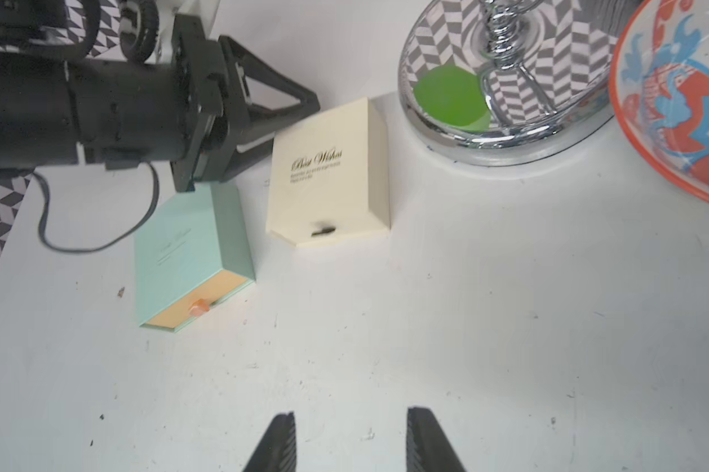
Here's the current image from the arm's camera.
### For the chrome stand @ <543, 111> to come late in a sideways sweep across the picture, which side should the sweep start on, left or right?
Left.

### Suppose you stand behind the camera facing the same way. Which shoulder, right or left, is the chrome stand @ <543, 111> closer to?
Right.

